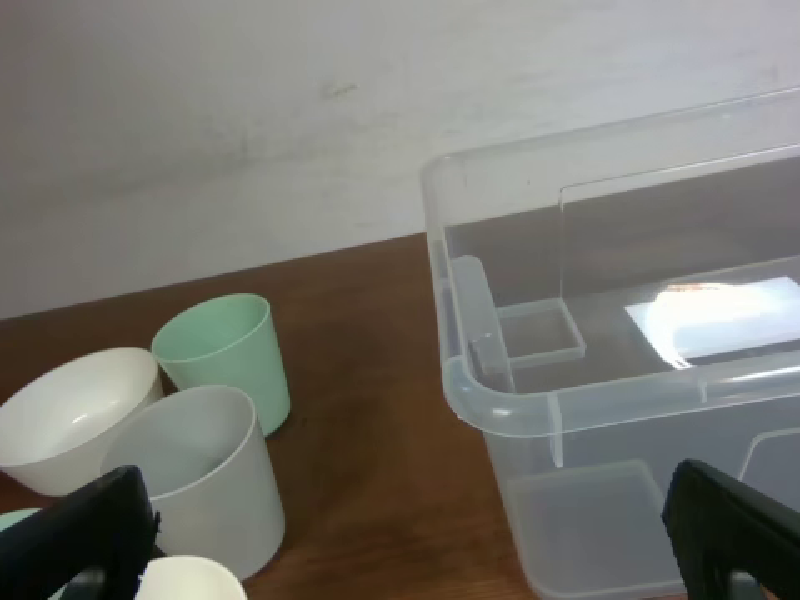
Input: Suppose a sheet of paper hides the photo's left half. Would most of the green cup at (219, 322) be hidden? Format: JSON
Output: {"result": "yes"}
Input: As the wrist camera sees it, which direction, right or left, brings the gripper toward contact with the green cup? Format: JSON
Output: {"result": "left"}
